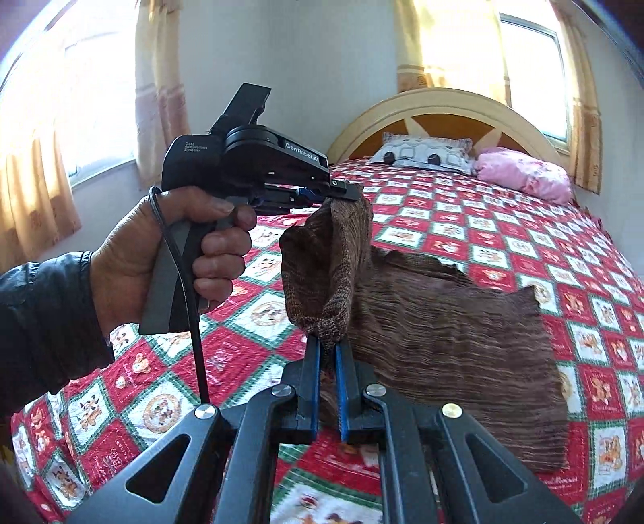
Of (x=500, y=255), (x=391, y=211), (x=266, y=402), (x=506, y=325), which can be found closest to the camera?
(x=266, y=402)

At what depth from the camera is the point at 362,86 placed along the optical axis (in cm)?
139.9

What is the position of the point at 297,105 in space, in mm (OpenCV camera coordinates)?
(-228, -1424, 1691)

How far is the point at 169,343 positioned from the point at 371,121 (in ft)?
5.828

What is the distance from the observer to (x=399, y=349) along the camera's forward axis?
9.58 inches

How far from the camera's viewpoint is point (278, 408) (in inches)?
2.69

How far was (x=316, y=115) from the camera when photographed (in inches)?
65.89

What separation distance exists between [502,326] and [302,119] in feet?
6.759

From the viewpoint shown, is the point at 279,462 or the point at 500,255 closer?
the point at 279,462

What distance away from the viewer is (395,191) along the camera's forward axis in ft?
2.601

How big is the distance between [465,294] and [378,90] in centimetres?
173.5

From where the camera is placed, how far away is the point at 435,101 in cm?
118.3

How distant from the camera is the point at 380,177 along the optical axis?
1034 millimetres

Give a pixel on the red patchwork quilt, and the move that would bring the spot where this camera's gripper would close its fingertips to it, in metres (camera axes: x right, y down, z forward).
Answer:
[503, 242], offset (0.412, -0.116, 0.328)

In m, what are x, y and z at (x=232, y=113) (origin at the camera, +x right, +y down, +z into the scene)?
(-0.069, -0.122, 0.145)

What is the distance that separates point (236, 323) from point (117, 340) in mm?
213

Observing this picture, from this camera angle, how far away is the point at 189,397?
0.211 metres

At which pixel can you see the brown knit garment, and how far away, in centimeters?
[443,323], 26.8 centimeters

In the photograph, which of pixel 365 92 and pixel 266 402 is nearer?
pixel 266 402
